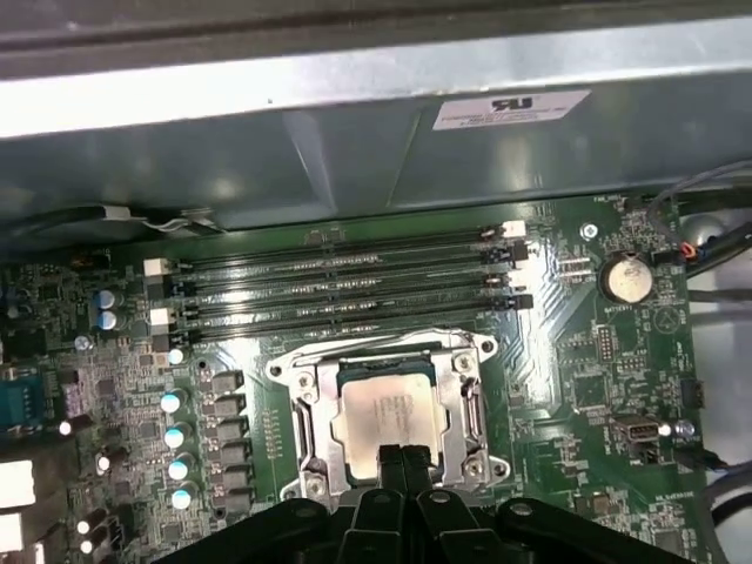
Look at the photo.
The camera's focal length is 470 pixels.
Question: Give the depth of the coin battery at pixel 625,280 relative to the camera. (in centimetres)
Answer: 20.5 cm

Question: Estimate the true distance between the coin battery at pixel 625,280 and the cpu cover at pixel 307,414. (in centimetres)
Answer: 15.2 cm

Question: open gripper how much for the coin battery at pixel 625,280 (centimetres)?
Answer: 2.3 cm

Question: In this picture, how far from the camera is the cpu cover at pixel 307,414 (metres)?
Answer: 0.201 m

